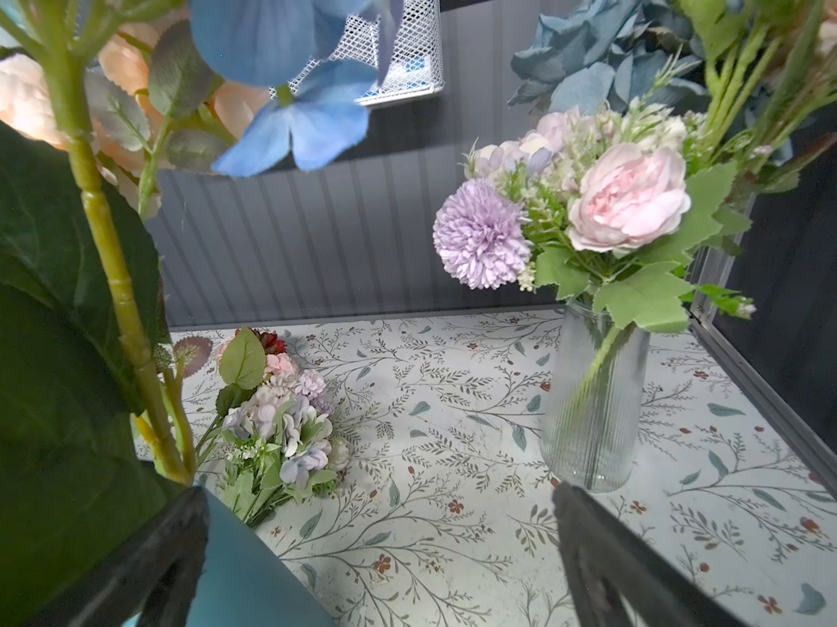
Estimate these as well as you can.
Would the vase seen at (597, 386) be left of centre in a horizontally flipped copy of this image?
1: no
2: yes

2

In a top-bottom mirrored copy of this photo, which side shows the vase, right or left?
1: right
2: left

1

